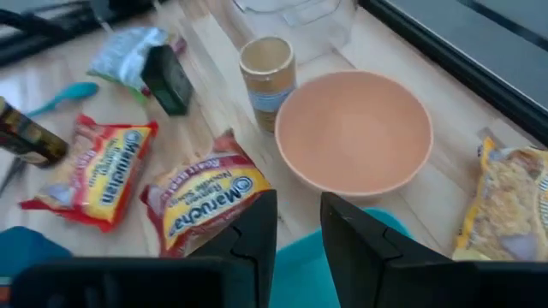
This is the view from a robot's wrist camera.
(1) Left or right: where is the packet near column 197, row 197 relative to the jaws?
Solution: Confirmed: left.
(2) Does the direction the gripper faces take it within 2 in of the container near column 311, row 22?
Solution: Nope.
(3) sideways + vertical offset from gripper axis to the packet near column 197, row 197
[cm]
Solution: Go 8.7 cm left and 8.0 cm down.
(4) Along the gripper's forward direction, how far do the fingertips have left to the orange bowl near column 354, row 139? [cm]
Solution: 22.3 cm along the approach axis.
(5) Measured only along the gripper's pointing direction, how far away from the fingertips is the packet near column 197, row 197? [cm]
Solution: The packet near column 197, row 197 is 14.6 cm ahead.
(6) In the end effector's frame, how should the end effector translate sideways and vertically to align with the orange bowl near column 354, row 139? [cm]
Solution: Shift 8.6 cm right and 4.4 cm down.
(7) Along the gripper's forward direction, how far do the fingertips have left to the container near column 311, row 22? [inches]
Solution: Around 12.2 in forward.
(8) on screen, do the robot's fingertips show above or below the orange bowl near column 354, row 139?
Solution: The robot's fingertips appear below the orange bowl near column 354, row 139 in the image.
